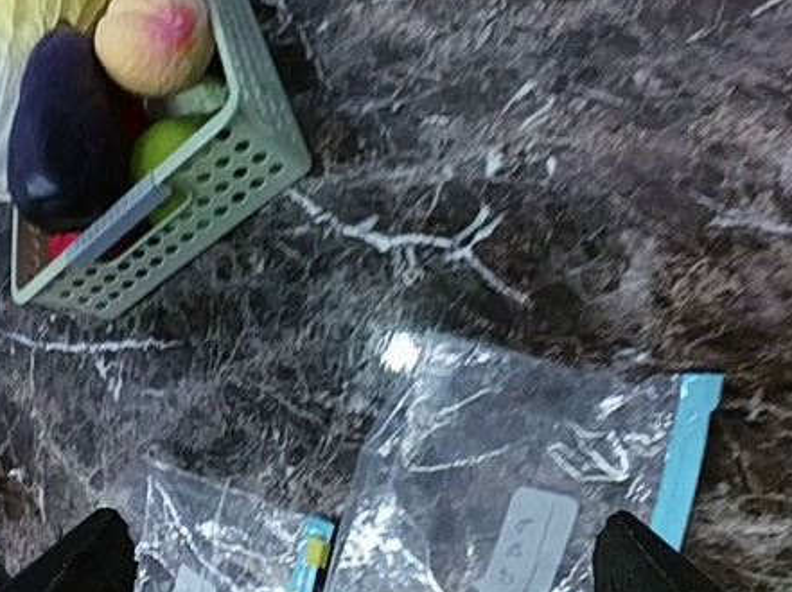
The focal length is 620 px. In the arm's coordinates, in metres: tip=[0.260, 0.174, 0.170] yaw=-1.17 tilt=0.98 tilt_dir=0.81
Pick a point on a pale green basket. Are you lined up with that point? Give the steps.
Pale green basket: pixel (245, 156)
Where the gripper would land if lowered vertically: (572, 513)
Gap right in the picture: about -0.146 m
Gap up in the picture: about 0.187 m
Picture right, in the arm's axes = (cos(yaw), sin(yaw)) = (cos(-1.17), sin(-1.17)) = (0.390, -0.921)
Picture up, in the arm's axes = (-sin(yaw), cos(yaw)) = (0.921, 0.390)
Move = gap right * picture right + gap up * picture up = -0.146 * (0.390, -0.921) + 0.187 * (0.921, 0.390) = (0.115, 0.207) m
Goal = tip + move = (0.260, 0.174) + (0.115, 0.207) = (0.375, 0.381) m
Length of the move = sqrt(0.115^2 + 0.207^2) = 0.237 m
Lined up (within 0.02 m)? 0.237 >= 0.02, so no
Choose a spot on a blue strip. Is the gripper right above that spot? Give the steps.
Blue strip: pixel (699, 399)
Where the gripper would land if lowered vertically: (572, 513)
Gap right in the picture: about 0.055 m
Gap up in the picture: about 0.038 m
Picture right, in the arm's axes = (cos(yaw), sin(yaw)) = (cos(-1.17), sin(-1.17)) = (0.390, -0.921)
Picture up, in the arm's axes = (-sin(yaw), cos(yaw)) = (0.921, 0.390)
Move = gap right * picture right + gap up * picture up = 0.055 * (0.390, -0.921) + 0.038 * (0.921, 0.390) = (0.056, -0.036) m
Goal = tip + move = (0.260, 0.174) + (0.056, -0.036) = (0.316, 0.138) m
Length of the move = sqrt(0.056^2 + (-0.036)^2) = 0.067 m
Lined up (within 0.02 m)? 0.067 >= 0.02, so no
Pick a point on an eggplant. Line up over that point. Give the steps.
Eggplant: pixel (69, 148)
Where the gripper would land if lowered vertically: (572, 513)
Gap right in the picture: about -0.213 m
Gap up in the picture: about 0.180 m
Picture right, in the arm's axes = (cos(yaw), sin(yaw)) = (cos(-1.17), sin(-1.17)) = (0.390, -0.921)
Picture up, in the arm's axes = (-sin(yaw), cos(yaw)) = (0.921, 0.390)
Move = gap right * picture right + gap up * picture up = -0.213 * (0.390, -0.921) + 0.180 * (0.921, 0.390) = (0.083, 0.266) m
Goal = tip + move = (0.260, 0.174) + (0.083, 0.266) = (0.343, 0.440) m
Length of the move = sqrt(0.083^2 + 0.266^2) = 0.279 m
Lined up before the move (within 0.02 m)? 0.279 >= 0.02, so no
